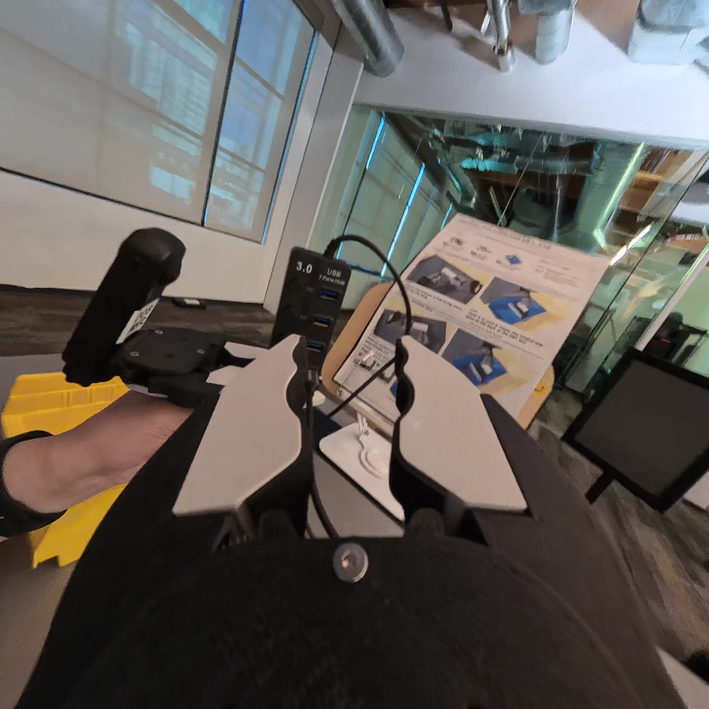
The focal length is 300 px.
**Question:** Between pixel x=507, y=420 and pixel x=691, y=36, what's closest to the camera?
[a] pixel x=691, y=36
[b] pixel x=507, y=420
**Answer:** b

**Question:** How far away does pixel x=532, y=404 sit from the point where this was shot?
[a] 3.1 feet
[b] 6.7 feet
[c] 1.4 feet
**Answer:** c

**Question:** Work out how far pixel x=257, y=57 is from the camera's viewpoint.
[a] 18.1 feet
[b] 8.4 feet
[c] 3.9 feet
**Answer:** b

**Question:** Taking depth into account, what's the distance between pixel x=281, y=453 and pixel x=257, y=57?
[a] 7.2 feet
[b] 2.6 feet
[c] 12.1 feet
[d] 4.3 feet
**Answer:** c

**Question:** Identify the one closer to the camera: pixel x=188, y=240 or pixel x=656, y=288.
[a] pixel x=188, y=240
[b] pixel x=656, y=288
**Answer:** a

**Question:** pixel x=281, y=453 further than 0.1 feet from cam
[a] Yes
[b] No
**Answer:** a

